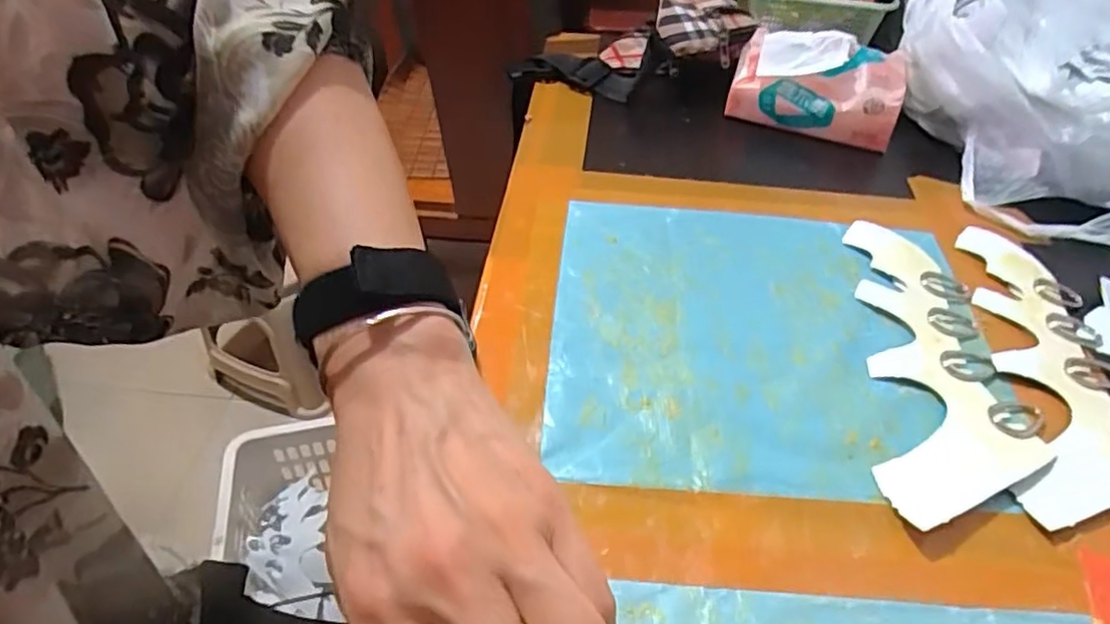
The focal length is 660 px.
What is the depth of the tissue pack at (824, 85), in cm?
54.8
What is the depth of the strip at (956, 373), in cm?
36.3
